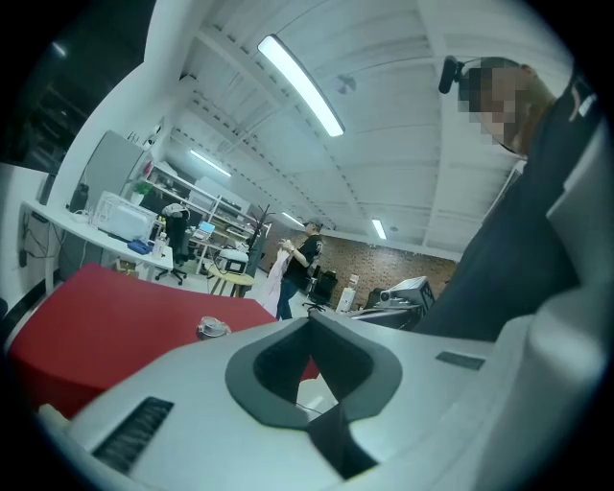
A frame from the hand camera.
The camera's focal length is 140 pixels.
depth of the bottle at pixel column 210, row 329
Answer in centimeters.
25.5 cm
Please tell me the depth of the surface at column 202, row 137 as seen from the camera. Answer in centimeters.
249.4 cm
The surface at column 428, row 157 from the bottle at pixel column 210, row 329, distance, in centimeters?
258.3 cm
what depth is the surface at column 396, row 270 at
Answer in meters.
3.913 m
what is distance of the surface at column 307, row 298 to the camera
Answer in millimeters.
4682 mm
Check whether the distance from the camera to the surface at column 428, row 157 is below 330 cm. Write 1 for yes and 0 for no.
1
